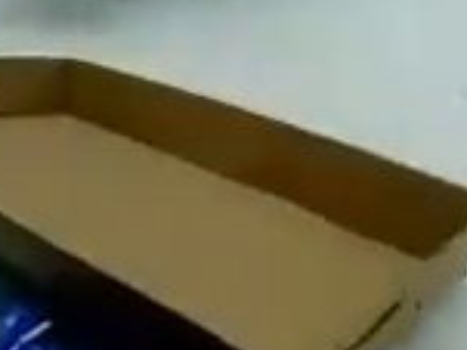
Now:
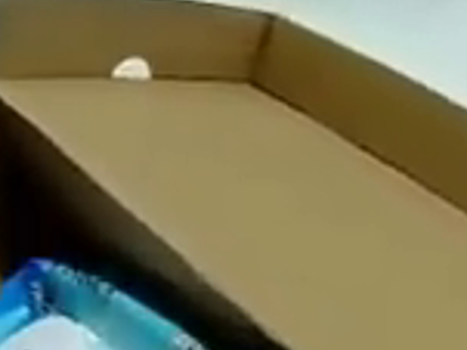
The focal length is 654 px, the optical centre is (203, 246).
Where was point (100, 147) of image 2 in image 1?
out of view
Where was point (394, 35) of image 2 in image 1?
[184, 59]
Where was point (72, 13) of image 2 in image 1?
out of view
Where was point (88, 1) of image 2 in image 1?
out of view
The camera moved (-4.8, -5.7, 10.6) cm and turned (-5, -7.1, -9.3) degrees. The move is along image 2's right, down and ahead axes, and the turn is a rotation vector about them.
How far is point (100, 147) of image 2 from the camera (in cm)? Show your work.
Match in image 1: out of view, so can't triangulate
Depth ≈ 20.9 cm
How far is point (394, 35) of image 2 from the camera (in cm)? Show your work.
Match in image 1: (184, 59)
Lens distortion: too large to triangulate
Depth ≈ 39.7 cm
